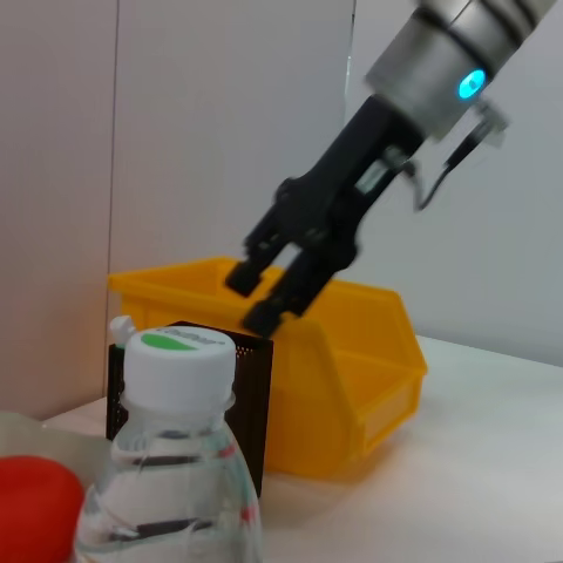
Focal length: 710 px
> Which direction, left or right, would you tug the white cap seen at (178, 366) to get it nearer the middle of the image?
a. right
b. left
a.
> If the photo were flipped upside down, which of the bottle seen at (173, 497) or the white cap seen at (178, 366) would end up nearer the bottom edge?
a. the bottle
b. the white cap
b.
> Nudging the bottle seen at (173, 497) so it sits nearer the image's vertical centre line means moving it which way, right or left?
a. right
b. left
a.
> Does the white cap seen at (178, 366) fall inside the right half of the frame?
a. no
b. yes
a.
> If air were blown at the bottle seen at (173, 497) from the photo's middle outward, which way would the bottle seen at (173, 497) be pushed, left or right?
a. right
b. left
b.
